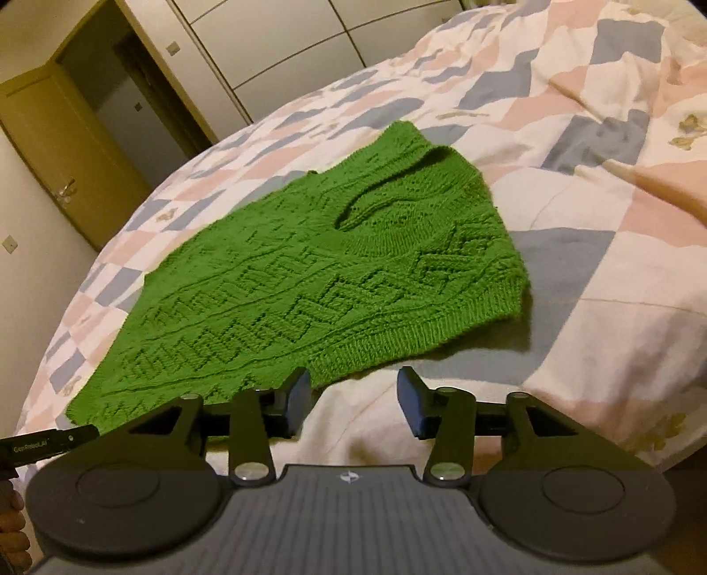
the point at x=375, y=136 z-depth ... 52.9 cm
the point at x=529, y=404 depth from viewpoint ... 8.1 cm
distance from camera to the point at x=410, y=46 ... 170.1 cm
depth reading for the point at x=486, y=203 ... 23.2 cm
